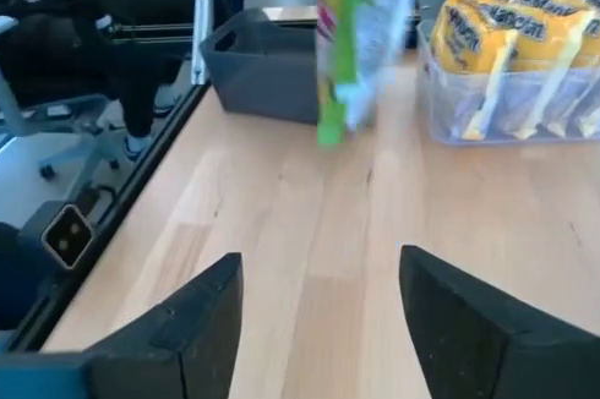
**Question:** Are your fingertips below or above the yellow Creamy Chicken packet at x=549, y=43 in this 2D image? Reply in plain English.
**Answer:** The fingertips appear below the yellow Creamy Chicken packet at x=549, y=43 in the 2D image.

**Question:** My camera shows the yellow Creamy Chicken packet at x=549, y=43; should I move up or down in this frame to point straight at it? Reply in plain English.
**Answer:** Needs to go up.

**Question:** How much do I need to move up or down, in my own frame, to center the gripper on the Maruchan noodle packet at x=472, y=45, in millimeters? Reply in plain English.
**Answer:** About 65 mm up.

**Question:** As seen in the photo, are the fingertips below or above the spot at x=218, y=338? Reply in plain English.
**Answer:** The fingertips appear above the spot at x=218, y=338 in the photo.

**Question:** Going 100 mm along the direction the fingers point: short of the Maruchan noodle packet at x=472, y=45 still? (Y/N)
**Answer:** Y.

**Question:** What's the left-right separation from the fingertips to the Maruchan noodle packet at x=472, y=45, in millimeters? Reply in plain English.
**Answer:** Roughly 166 mm right.

